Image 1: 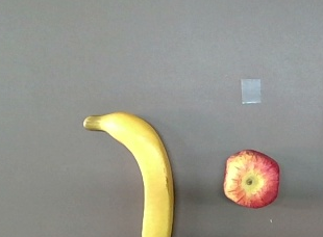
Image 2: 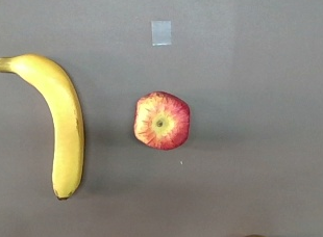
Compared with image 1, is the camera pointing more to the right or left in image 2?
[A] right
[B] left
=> [A] right
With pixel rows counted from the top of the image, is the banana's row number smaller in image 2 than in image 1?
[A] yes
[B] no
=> [A] yes
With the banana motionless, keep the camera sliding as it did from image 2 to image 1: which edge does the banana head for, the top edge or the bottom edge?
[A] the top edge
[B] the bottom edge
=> [B] the bottom edge
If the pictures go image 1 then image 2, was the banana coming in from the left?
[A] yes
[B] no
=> [B] no
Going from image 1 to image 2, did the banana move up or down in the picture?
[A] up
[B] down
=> [A] up
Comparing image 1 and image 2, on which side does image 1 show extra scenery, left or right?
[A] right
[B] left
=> [B] left
